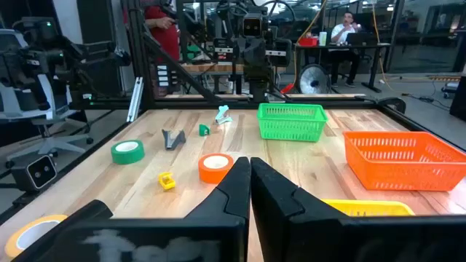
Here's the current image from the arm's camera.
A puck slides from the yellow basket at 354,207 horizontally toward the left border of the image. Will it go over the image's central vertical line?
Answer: yes
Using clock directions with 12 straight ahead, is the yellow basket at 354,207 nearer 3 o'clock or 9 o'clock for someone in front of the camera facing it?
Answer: 9 o'clock
